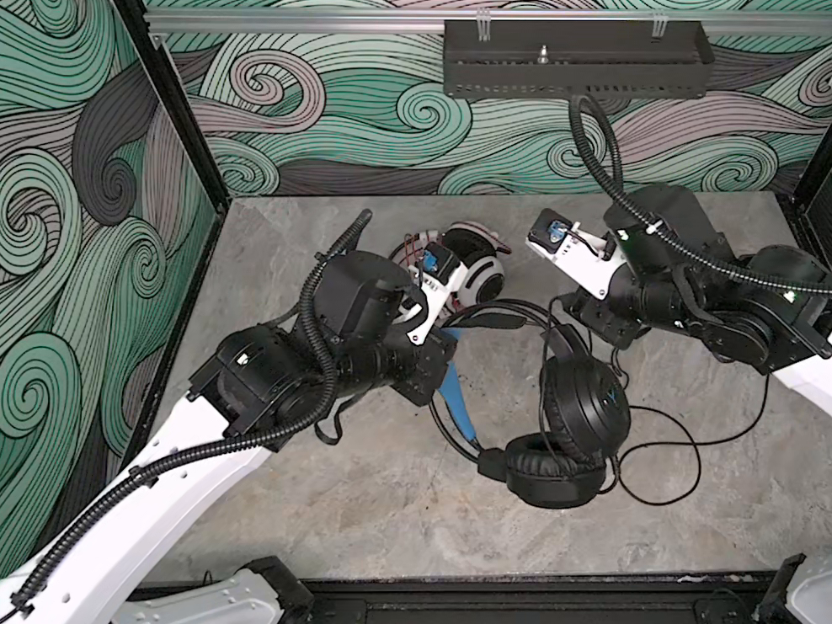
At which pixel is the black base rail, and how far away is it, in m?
(697, 623), 0.752 m
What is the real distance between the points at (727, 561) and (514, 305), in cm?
49.5
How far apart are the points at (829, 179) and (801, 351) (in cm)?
95.0
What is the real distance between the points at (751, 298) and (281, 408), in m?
0.34
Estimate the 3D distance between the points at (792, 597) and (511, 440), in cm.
33.1
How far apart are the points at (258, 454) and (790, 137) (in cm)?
112.7
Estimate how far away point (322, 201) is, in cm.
124.9
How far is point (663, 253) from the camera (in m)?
0.47
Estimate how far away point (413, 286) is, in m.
0.51
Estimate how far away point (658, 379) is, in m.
0.98
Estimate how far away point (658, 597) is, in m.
0.79
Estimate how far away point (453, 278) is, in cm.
59.9
